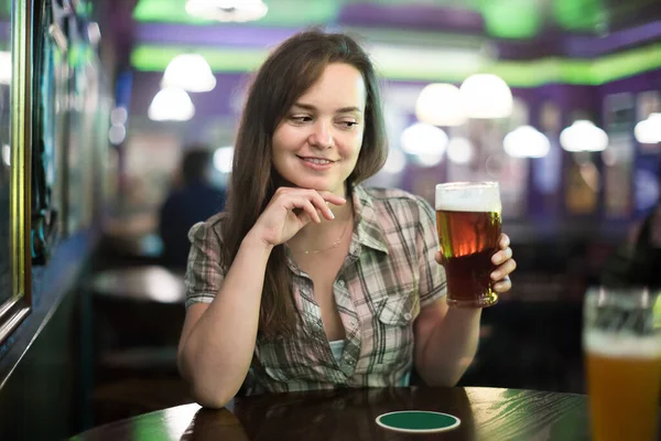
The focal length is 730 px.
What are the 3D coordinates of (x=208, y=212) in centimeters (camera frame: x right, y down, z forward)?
(-95, -6, 569)

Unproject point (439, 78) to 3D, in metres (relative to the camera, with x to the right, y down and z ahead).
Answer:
(1.56, -2.03, 10.48)

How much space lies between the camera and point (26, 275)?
1819 mm

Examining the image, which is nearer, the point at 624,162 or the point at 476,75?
the point at 476,75

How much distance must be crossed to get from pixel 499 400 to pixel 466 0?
681cm

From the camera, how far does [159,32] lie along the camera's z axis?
890 cm

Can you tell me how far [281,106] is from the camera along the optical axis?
180cm

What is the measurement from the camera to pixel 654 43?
875cm

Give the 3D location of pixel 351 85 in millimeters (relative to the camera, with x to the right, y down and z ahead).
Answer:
(54, -341, 1844)

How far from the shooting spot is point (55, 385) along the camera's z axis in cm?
256

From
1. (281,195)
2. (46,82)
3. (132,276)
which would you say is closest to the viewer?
(281,195)

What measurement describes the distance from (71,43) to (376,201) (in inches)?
65.6

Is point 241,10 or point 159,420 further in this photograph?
point 241,10

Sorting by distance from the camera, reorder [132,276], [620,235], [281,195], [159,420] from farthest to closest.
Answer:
[620,235]
[132,276]
[281,195]
[159,420]

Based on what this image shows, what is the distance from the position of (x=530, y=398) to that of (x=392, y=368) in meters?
0.44

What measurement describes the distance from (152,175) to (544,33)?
5.52 metres

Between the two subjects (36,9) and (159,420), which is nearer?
(159,420)

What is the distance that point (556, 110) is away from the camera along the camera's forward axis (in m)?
10.5

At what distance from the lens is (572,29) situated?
31.1 ft

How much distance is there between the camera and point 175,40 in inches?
358

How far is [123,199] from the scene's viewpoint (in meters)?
9.42

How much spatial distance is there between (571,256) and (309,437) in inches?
246

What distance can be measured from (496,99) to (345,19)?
2.61 meters
